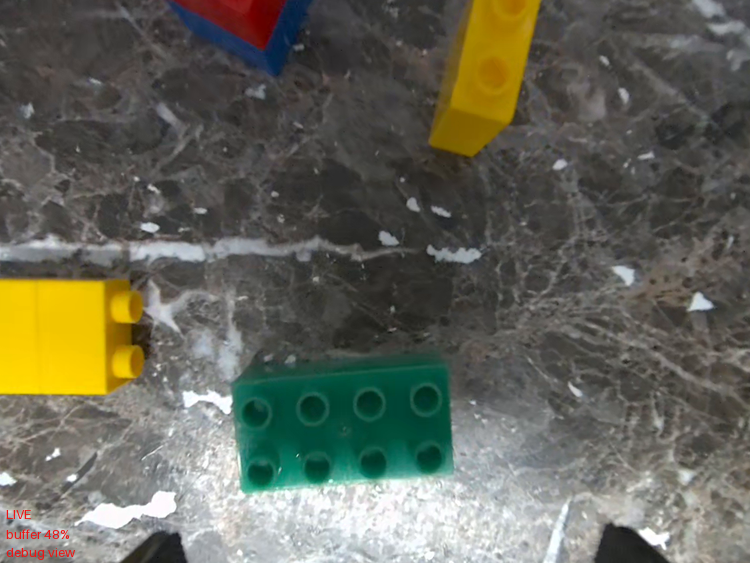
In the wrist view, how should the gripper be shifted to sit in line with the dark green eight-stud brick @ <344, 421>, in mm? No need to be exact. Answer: Left 11 mm, up 1 mm
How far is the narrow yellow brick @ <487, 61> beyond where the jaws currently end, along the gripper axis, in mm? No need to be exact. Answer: Approx. 56 mm
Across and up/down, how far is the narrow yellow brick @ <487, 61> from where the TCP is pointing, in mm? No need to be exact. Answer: Right 24 mm, up 86 mm
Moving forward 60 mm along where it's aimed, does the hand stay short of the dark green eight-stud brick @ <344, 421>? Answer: No
